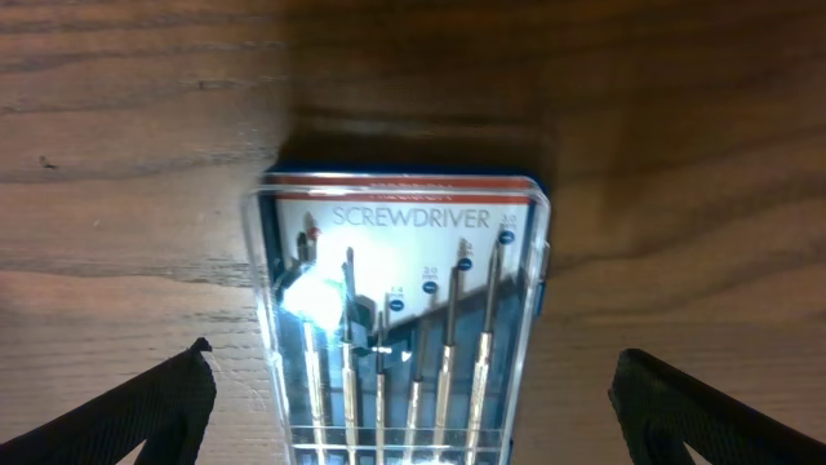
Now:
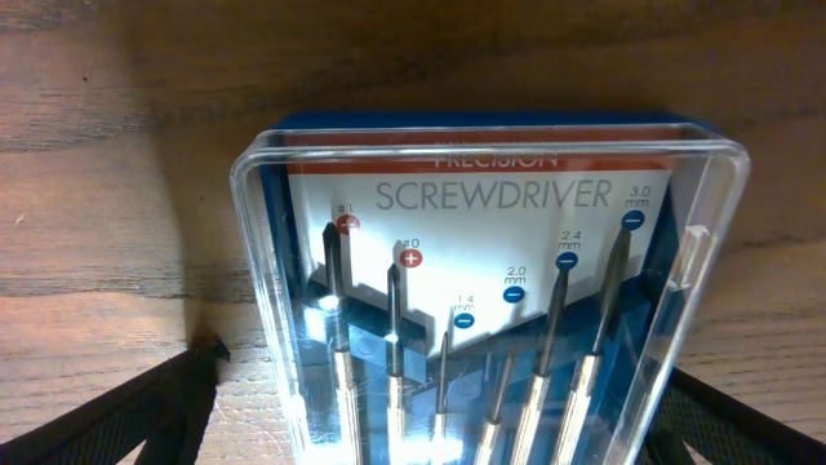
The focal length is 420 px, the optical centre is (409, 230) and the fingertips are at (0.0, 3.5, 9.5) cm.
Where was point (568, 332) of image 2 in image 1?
[463, 314]
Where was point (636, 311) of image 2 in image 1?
[511, 301]
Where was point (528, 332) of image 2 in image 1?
[439, 314]
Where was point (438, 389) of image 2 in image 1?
[377, 353]
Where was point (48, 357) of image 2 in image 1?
[101, 323]
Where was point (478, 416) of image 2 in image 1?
[407, 377]
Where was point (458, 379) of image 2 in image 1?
[391, 346]
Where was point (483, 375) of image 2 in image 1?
[409, 344]
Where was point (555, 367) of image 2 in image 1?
[457, 339]
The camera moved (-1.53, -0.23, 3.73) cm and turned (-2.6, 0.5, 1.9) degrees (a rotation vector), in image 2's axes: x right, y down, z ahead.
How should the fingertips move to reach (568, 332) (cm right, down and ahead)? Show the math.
In image 1: (463, 314)
Lens distortion: small
Corrected for the turn = (463, 314) rotated by (2.6, -0.5, -1.9) degrees = (461, 293)
Disparity in x = 461 − 568 = -107 px
Pixels from centre = 461 − 409 = 52 px
Depth = (focal length × move right − pixels from centre × move ahead) ÷ disparity = (420 × (-1.53) − 52 × 3.73) ÷ (-107) = (-642.6 − 193.96) ÷ (-107) = -836.56 ÷ (-107) = 7.8 cm
Right of the camera = (x − centre x) × depth ÷ focal length = (568 − 409) × 7.8 ÷ 420 = 3.0 cm
Down from the camera = (y − centre y) × depth ÷ focal length = (332 − 230) × 7.8 ÷ 420 = 1.9 cm
From the fingertips = (right, down, depth) − fingertips = (3.0, 1.9, 7.8) − (0.0, 3.5, 9.5) = (3.0, -1.6, -1.7) cm
Would the fingertips close on that exact spot? no
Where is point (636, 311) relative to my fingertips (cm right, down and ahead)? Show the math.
In image 1: (511, 301)
Lens distortion: small
Corrected for the turn = (511, 301) rotated by (2.6, -0.5, -1.9) degrees = (508, 278)
Disparity in x = 508 − 636 = -128 px
Pixels from centre = 508 − 409 = 99 px
Depth = (focal length × move right − pixels from centre × move ahead) ÷ disparity = (420 × (-1.53) − 99 × 3.73) ÷ (-128) = (-642.6 − 369.27) ÷ (-128) = -1011.87 ÷ (-128) = 7.9 cm
Right of the camera = (x − centre x) × depth ÷ focal length = (636 − 409) × 7.9 ÷ 420 = 4.3 cm
Down from the camera = (y − centre y) × depth ÷ focal length = (311 − 230) × 7.9 ÷ 420 = 1.5 cm
From the fingertips = (right, down, depth) − fingertips = (4.3, 1.5, 7.9) − (0.0, 3.5, 9.5) = (4.3, -2.0, -1.6) cm
Would the fingertips close on that exact spot? no
